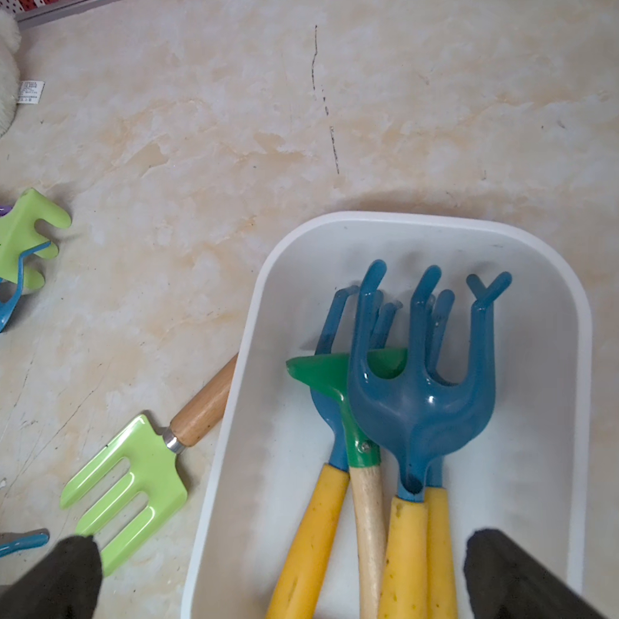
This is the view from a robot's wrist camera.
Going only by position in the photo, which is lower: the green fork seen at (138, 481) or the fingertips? the fingertips
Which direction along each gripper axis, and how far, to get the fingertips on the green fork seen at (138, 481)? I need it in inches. left by 3.9, down by 4.7, forward by 5.6
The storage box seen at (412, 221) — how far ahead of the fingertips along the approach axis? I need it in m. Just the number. 0.157
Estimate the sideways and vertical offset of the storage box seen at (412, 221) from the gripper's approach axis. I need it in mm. right by 71, up by 45
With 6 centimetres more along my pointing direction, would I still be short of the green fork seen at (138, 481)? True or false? true
